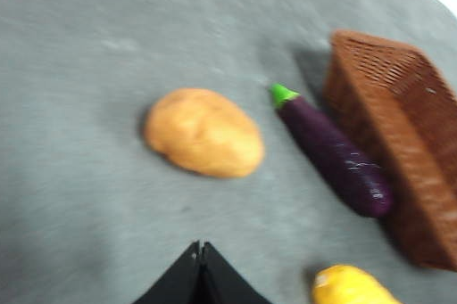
Seen from the reverse side of a transparent slide of this photo, which side of the corn is the potato on: right or left?
right
If the potato were turned to face the corn, would it be facing to the right or left in the photo?
right
